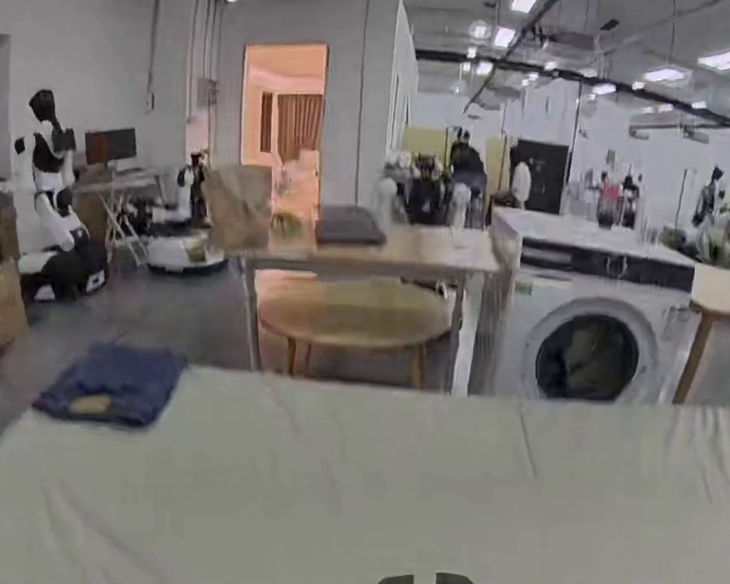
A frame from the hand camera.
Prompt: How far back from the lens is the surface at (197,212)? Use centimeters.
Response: 358.9 centimeters, roughly.

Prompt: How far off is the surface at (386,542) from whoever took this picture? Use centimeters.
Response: Approximately 54.0 centimeters.

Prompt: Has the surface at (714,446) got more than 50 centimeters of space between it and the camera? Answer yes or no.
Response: yes

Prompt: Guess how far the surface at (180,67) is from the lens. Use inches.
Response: Approximately 203.3 inches.

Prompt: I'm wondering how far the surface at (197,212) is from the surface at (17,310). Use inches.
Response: Roughly 62.5 inches.

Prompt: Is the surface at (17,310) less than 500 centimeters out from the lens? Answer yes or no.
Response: yes

